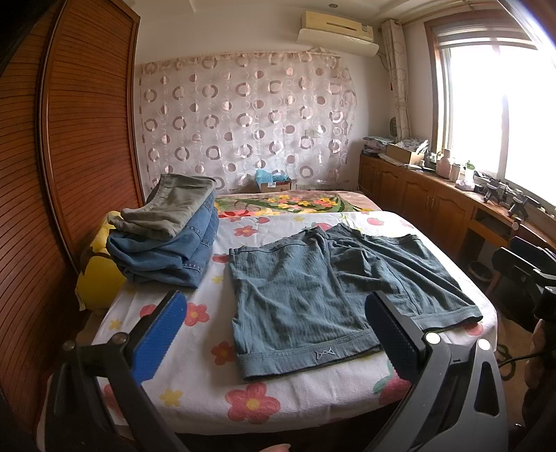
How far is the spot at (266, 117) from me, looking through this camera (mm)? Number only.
1879

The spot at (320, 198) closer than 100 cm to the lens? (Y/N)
N

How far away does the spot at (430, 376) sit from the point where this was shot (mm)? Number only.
40

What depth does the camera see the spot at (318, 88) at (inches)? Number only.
69.8

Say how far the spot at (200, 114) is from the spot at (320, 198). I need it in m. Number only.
1.388

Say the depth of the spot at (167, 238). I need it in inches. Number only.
11.7

